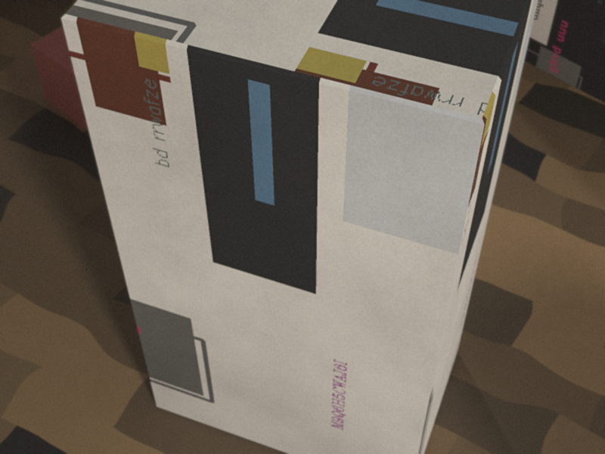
Measure the surface at (x=193, y=157) to the surface at (x=232, y=346), straight line.
approx 8.0 centimeters
Measure the surface at (x=125, y=144) to the surface at (x=261, y=424), straight line.
approx 12.5 centimeters
Measure the surface at (x=578, y=225) to the surface at (x=327, y=19), straight line.
approx 22.4 centimeters
What's the front-to-back distance from the surface at (x=232, y=346) to the surface at (x=578, y=225), relative to the camera?
Around 10.9 centimeters deeper.
Quick one: depth of the surface at (x=215, y=425)?
Roughly 32.6 centimeters from the viewpoint.
What is the depth value of the surface at (x=261, y=424)?
Depth: 31.2 centimeters.
How far does the surface at (x=193, y=157) lie from the point of view of this shot?
22.1 centimeters from the camera.
